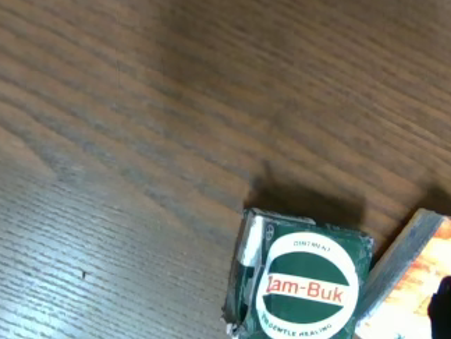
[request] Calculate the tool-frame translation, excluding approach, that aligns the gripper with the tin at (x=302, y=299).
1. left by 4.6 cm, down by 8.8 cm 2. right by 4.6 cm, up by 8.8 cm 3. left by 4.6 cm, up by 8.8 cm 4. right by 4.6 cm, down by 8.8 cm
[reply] 4.
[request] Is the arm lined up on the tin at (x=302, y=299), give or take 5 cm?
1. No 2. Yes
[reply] 1.
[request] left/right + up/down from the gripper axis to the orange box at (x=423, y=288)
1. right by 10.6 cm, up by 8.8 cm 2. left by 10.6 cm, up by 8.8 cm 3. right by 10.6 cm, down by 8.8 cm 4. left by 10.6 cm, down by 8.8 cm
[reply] 3.
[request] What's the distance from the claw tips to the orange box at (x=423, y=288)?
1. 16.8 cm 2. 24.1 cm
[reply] 1.
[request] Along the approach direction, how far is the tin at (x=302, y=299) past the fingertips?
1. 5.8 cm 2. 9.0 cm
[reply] 2.
